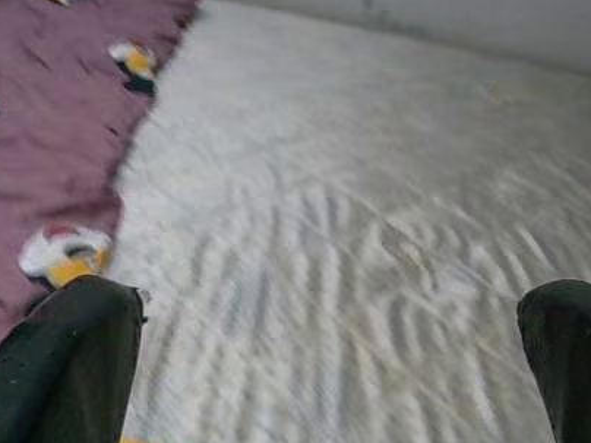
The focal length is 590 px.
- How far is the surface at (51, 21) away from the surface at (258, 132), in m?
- Approximately 0.377 meters.
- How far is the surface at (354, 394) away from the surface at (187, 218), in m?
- Approximately 0.266 meters.
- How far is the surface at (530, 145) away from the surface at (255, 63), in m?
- Approximately 0.472 meters.
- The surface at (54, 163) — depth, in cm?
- Estimated at 62.3 centimeters.
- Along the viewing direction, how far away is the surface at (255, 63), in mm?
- It's 1030 millimeters away.
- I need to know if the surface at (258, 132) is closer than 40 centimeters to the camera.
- No
